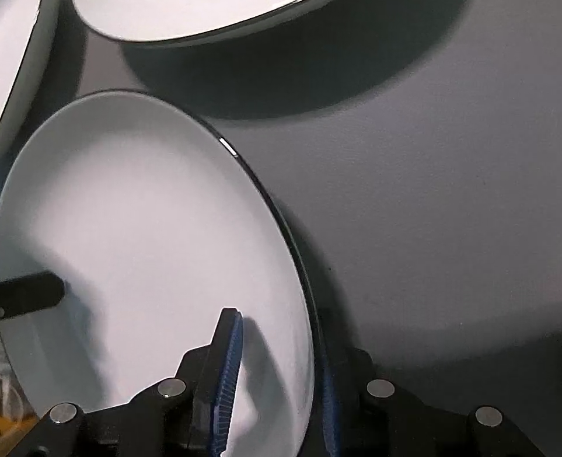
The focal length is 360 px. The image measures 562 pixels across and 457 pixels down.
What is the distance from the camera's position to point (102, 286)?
15.3 cm

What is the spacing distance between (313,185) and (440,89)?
0.05 metres

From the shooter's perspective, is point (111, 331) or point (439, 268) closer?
point (439, 268)

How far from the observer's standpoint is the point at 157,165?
12.8 cm

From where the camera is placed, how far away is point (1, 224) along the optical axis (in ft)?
0.47

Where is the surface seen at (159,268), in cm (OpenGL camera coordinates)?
(-5.0, -1.6, -14.1)

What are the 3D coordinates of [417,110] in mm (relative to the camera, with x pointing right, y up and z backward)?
(42, 36, -101)

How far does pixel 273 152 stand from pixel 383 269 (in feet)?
0.17

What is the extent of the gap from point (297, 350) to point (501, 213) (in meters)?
0.08

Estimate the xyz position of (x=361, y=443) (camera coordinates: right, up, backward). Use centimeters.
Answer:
(1.7, -4.4, -6.4)

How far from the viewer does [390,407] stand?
69 millimetres

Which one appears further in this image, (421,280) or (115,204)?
(115,204)

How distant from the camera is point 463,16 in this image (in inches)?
3.68

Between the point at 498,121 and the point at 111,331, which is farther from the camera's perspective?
the point at 111,331

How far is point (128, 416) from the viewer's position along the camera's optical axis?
6.5 cm

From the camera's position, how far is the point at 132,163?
0.13 meters

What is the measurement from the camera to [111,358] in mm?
153

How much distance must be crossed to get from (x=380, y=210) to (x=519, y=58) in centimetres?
7.1

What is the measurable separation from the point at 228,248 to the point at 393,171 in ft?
0.20

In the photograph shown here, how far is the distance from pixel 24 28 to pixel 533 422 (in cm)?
33.7

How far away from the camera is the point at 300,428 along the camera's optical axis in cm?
10.7
